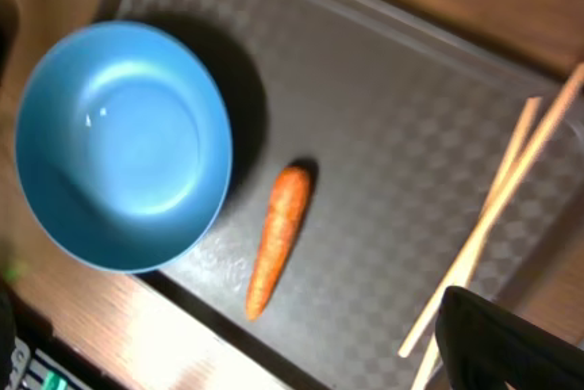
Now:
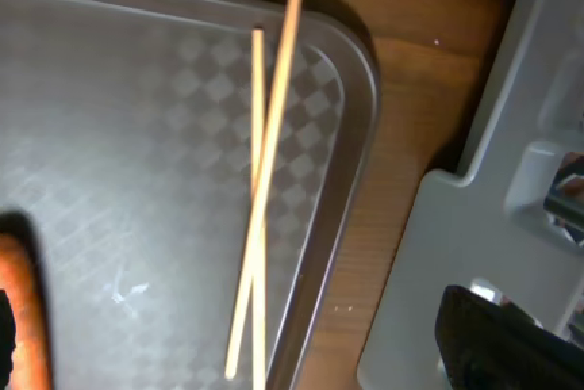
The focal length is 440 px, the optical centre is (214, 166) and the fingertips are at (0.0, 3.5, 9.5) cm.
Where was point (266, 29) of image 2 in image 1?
[540, 99]
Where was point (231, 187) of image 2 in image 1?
[466, 203]
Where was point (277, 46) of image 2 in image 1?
[544, 114]
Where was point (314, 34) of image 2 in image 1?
[576, 113]
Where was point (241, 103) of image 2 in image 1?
[499, 145]
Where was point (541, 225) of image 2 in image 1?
out of view
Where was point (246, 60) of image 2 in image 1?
[515, 117]
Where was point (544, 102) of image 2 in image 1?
out of view
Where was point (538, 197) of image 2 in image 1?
out of view
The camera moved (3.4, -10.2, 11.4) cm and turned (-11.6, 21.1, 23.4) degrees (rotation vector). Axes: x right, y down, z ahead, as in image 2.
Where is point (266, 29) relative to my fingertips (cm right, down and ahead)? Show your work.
Match in image 1: (540, 99)
Lens distortion: small
Without the rotation = (540, 99) rotated by (11.6, -21.1, -23.4) degrees = (290, -61)
Shift in y = -61 − 29 = -90 px
Pixels from centre = -61 − 166 = -227 px
Depth = (focal length × move down − pixels from centre × move ahead) ÷ shift = (440 × (-10.2) − (-227) × 11.4) ÷ (-90) = (-4488 − (-2587.8)) ÷ (-90) = -1900.2 ÷ (-90) = 21.1 cm
Right of the camera = (x − centre x) × depth ÷ focal length = (266 − 214) × 21.1 ÷ 440 = 2.5 cm
Down from the camera = (y − centre y) × depth ÷ focal length = (29 − 166) × 21.1 ÷ 440 = -6.6 cm
Offset = (right, down, depth) − fingertips = (2.5, -6.6, 21.1) − (0.0, 3.5, 9.5) = (2.5, -10.1, 11.6) cm
Between the fingers? no
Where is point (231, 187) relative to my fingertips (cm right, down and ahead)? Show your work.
Match in image 1: (466, 203)
Lens distortion: small
Without the rotation = (466, 203) rotated by (11.6, -21.1, -23.4) degrees = (266, 54)
Shift in y = 54 − 187 = -133 px
Pixels from centre = 54 − 166 = -112 px
Depth = (focal length × move down − pixels from centre × move ahead) ÷ shift = (440 × (-10.2) − (-112) × 11.4) ÷ (-133) = (-4488 − (-1276.8)) ÷ (-133) = -3211.2 ÷ (-133) = 24.1 cm
Right of the camera = (x − centre x) × depth ÷ focal length = (231 − 214) × 24.1 ÷ 440 = 0.9 cm
Down from the camera = (y − centre y) × depth ÷ focal length = (187 − 166) × 24.1 ÷ 440 = 1.2 cm
Offset = (right, down, depth) − fingertips = (0.9, 1.2, 24.1) − (0.0, 3.5, 9.5) = (0.9, -2.3, 14.6) cm
Between the fingers? no
